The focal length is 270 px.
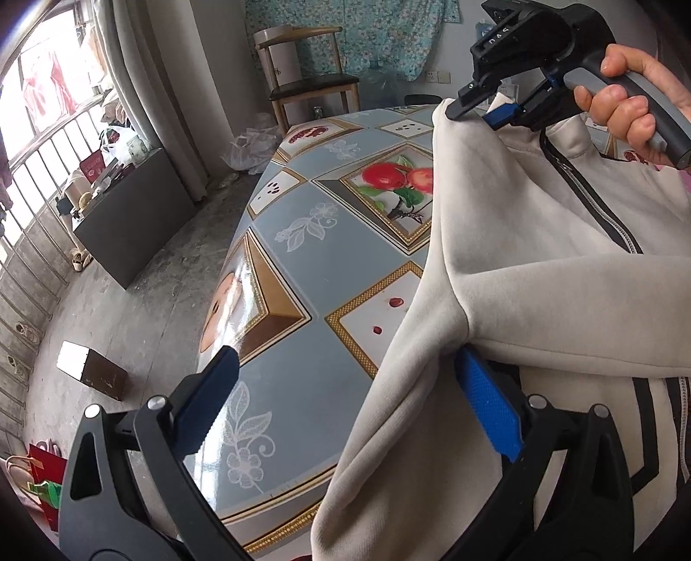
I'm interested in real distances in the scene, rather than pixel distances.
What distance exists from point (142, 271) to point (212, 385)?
4.252 ft

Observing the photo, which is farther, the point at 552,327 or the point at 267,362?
the point at 267,362

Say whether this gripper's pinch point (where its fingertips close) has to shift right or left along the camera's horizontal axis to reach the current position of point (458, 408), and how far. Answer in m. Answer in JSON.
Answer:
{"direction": "right", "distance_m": 0.051}

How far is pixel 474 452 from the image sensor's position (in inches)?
3.58

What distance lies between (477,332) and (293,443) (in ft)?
0.333

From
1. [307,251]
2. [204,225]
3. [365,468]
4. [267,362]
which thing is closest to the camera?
[365,468]

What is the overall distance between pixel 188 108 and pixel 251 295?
1.571 metres

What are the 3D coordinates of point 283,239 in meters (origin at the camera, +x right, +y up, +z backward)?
(-0.050, 0.029, -0.205)

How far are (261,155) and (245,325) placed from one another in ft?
4.528

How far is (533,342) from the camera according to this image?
0.327 ft

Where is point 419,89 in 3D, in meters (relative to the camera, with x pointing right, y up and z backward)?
(0.496, 1.270, -1.438)

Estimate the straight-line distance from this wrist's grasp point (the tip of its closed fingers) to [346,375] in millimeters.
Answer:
17

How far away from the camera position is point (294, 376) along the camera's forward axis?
0.133m

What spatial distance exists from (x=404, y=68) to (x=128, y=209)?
176.3 cm

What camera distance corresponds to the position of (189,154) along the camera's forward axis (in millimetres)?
1170

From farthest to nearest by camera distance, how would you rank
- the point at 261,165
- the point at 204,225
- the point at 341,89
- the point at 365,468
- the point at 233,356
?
the point at 261,165 → the point at 204,225 → the point at 341,89 → the point at 233,356 → the point at 365,468

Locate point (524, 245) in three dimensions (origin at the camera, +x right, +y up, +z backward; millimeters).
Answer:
(115, 19, -144)

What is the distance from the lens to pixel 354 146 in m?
0.298

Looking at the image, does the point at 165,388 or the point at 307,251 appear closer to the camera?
the point at 307,251

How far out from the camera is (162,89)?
0.854m

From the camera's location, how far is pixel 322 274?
0.576 ft

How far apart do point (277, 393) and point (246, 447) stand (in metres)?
0.036

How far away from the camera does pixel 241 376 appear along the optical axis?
0.138 meters

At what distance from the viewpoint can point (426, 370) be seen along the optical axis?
99 millimetres

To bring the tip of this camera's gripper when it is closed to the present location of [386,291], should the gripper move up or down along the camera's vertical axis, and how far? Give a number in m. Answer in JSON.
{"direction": "up", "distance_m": 0.025}

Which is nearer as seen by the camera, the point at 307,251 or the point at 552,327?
the point at 552,327

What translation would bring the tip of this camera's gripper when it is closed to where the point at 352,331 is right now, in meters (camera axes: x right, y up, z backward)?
(0.003, 0.004, -0.016)
